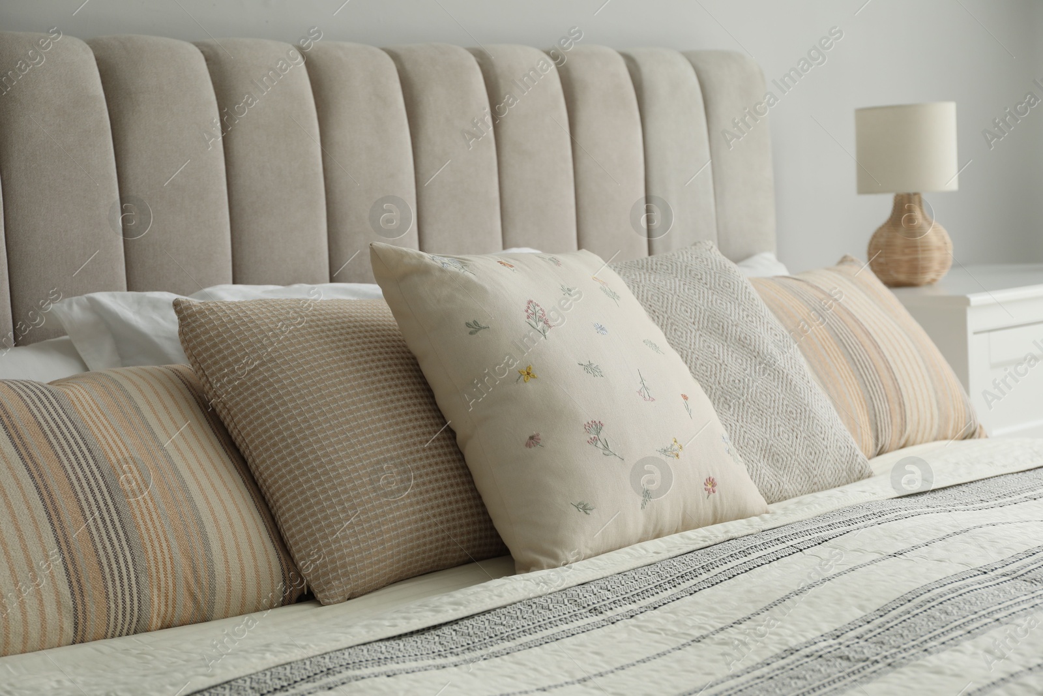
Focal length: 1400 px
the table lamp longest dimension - 36 cm
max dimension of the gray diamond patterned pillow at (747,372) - 39 cm
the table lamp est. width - 20 cm
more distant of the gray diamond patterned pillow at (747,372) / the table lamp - The table lamp
